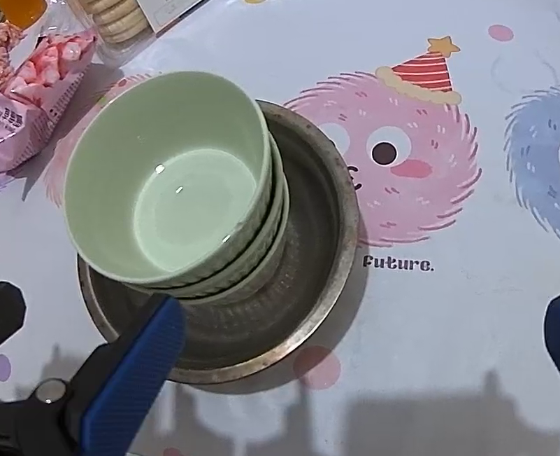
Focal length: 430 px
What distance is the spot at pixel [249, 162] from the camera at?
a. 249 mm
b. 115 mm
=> a. 249 mm
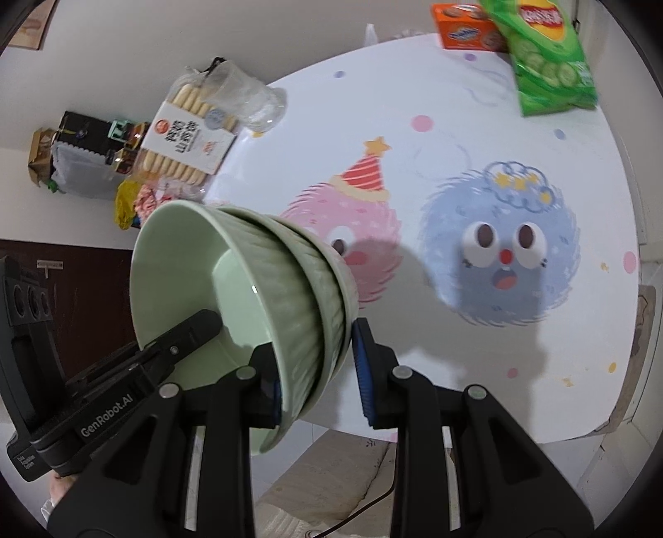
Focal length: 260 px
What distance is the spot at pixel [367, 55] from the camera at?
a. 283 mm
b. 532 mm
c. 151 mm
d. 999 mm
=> a. 283 mm
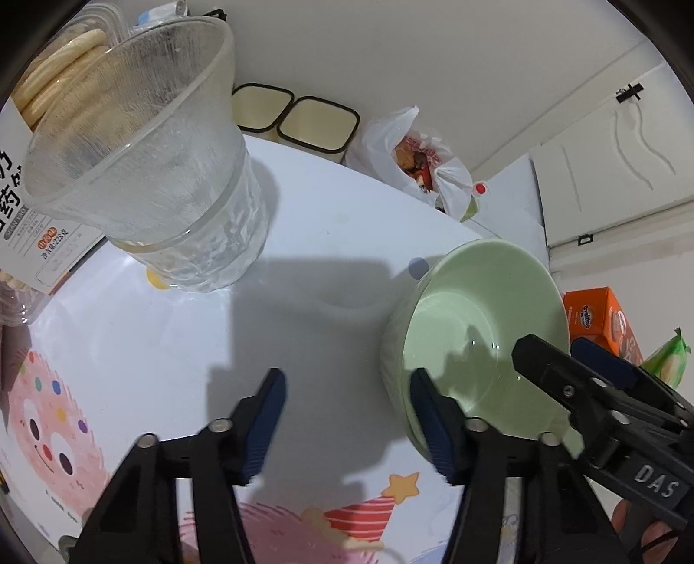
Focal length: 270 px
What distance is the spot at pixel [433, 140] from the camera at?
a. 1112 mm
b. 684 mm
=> b. 684 mm
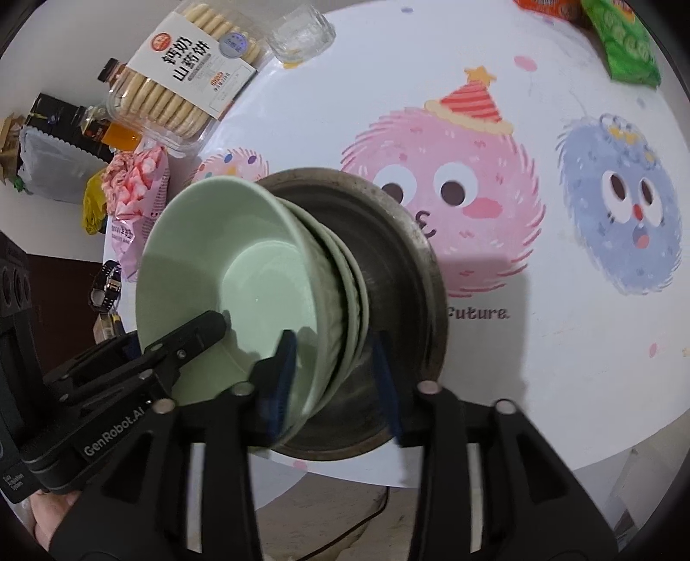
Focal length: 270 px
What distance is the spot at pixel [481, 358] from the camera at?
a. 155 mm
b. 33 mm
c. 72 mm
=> a. 155 mm
